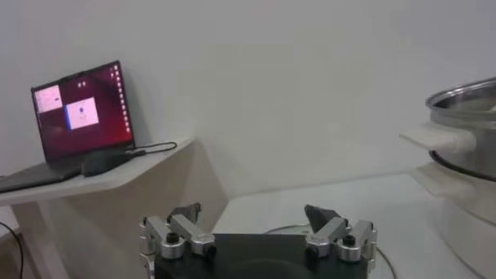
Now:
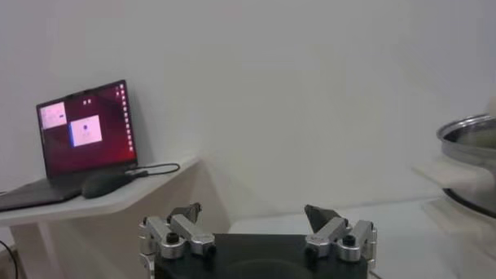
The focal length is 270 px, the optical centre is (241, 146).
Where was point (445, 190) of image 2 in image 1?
[430, 154]
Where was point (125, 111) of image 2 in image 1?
[121, 92]
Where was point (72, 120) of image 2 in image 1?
[68, 103]
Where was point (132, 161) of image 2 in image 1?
[129, 141]
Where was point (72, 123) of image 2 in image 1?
[67, 106]
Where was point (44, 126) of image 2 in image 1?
[40, 110]
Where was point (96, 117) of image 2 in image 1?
[91, 99]
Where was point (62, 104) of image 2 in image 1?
[56, 87]
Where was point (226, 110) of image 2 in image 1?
[222, 89]
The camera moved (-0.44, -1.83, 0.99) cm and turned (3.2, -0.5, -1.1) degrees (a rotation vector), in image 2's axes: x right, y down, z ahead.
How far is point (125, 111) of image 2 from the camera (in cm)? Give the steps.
Same point in image 1: (121, 92)
Lens distortion: small
Without the rotation = (121, 92) rotated by (-3.2, 0.5, 1.1) degrees = (126, 105)
Parallax in y = 105 - 111 = -6 px, too small to triangulate
Depth ≈ 82.0 cm
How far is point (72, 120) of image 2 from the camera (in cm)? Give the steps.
Same point in image 1: (68, 103)
Lens distortion: small
Without the rotation = (68, 103) rotated by (-3.2, 0.5, 1.1) degrees = (73, 115)
Parallax in y = 115 - 120 = -5 px, too small to triangulate
Depth ≈ 90.3 cm
